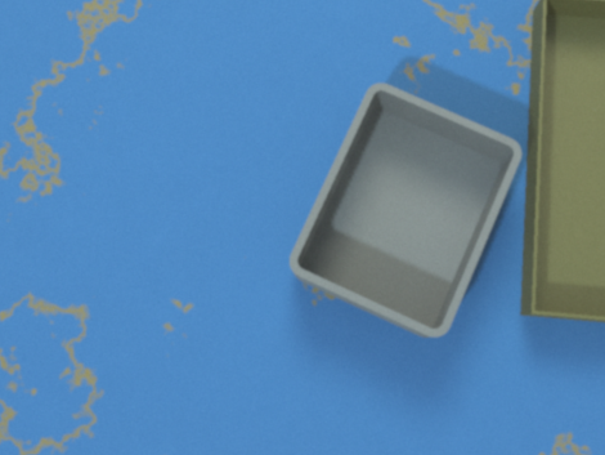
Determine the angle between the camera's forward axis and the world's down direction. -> ~8 degrees
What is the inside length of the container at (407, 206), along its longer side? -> ~9.9 cm
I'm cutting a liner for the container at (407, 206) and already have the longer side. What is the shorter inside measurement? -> ~7.7 cm
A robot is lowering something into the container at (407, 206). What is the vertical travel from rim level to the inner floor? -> ~3.6 cm
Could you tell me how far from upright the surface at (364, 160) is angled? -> ~90 degrees
